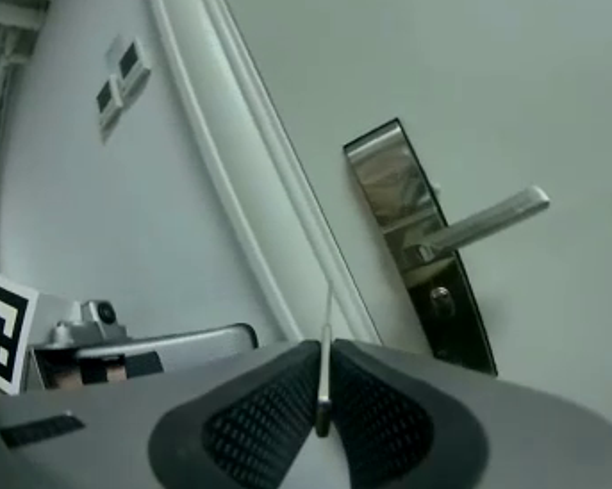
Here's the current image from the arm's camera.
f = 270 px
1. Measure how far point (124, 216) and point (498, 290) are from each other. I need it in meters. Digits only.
0.668
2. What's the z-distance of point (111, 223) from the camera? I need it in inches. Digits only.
21.9
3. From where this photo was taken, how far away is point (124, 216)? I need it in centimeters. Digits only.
52.2
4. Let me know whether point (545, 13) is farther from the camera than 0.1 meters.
Yes.
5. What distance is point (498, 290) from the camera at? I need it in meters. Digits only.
0.258
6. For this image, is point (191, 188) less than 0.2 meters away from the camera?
No.
